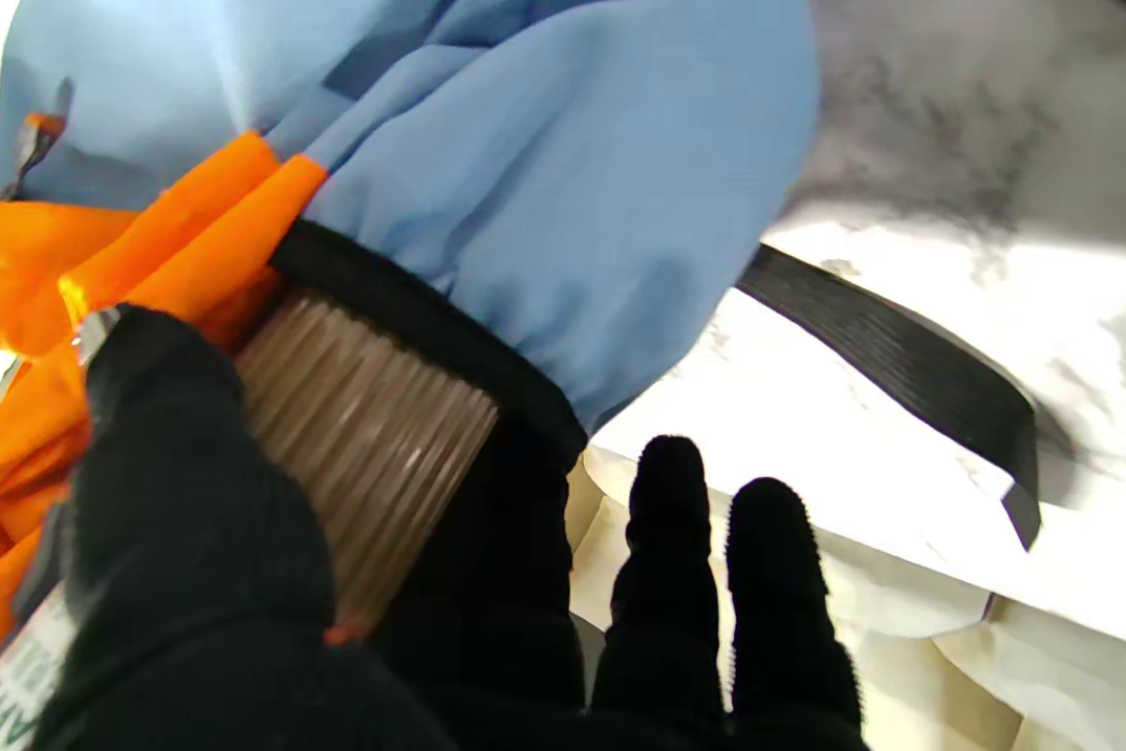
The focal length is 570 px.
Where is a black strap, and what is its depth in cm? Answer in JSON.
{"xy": [904, 357], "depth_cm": 19.3}
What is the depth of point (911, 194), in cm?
15.1
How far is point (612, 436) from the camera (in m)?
0.493
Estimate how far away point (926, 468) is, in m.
0.265
